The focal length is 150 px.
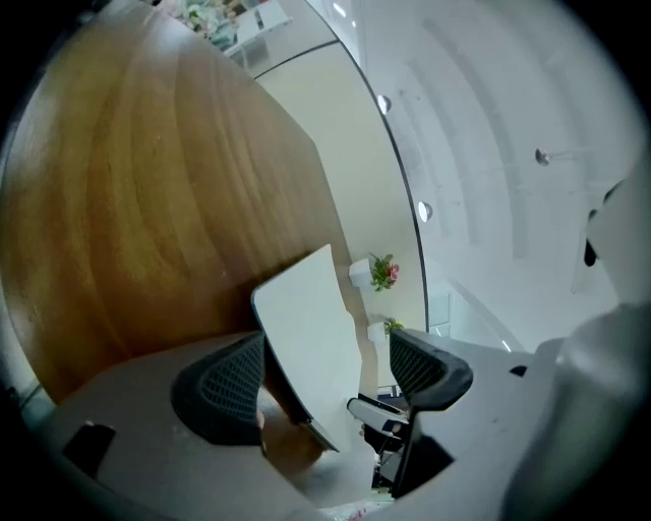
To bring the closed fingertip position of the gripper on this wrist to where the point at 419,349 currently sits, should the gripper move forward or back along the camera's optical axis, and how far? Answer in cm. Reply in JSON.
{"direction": "back", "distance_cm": 5.8}

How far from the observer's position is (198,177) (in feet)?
0.27

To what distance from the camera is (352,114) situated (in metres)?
0.43

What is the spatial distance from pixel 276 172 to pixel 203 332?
0.20m

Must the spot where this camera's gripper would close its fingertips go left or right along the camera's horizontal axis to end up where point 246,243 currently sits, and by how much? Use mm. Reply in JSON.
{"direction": "left", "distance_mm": 79}

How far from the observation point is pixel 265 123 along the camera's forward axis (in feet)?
0.60

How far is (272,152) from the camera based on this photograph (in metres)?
0.19

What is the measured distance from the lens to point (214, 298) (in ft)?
0.27

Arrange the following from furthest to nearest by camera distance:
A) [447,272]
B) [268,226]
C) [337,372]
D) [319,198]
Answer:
[447,272], [319,198], [337,372], [268,226]

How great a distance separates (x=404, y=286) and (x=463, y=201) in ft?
13.51

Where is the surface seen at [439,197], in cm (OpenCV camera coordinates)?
(323.1, -174.7, 383.1)

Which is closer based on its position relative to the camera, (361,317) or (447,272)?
(361,317)

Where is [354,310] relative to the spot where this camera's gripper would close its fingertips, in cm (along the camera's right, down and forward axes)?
(6.2, 10.6, 32.5)

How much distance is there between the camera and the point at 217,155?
99mm

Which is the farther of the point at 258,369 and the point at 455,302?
the point at 455,302

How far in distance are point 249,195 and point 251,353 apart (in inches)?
5.31

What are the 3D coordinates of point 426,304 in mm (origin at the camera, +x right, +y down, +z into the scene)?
(399, 201, 564)

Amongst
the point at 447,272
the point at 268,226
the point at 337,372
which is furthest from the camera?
the point at 447,272

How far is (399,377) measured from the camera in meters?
0.06

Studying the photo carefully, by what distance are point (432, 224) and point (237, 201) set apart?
18.432 feet

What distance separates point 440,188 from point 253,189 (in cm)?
516.5

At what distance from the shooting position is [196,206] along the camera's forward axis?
0.265 ft

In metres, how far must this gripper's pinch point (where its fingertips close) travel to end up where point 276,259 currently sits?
0.09

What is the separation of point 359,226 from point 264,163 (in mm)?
412

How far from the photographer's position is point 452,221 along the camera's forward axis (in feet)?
11.71

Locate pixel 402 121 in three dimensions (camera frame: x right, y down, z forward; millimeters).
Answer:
(2345, -4450, 3792)

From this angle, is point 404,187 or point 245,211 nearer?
point 245,211
